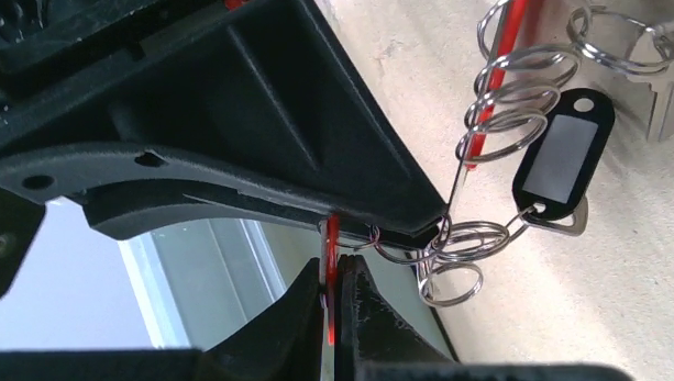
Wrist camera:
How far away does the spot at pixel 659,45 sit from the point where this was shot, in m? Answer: About 0.126 m.
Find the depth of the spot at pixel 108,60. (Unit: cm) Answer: About 13.4 cm.
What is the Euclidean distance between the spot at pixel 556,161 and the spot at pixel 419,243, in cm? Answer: About 4.9 cm.
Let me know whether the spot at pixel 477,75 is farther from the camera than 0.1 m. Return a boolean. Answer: True
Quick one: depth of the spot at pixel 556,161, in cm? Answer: About 14.0 cm.
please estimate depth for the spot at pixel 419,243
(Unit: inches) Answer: About 5.6 in.
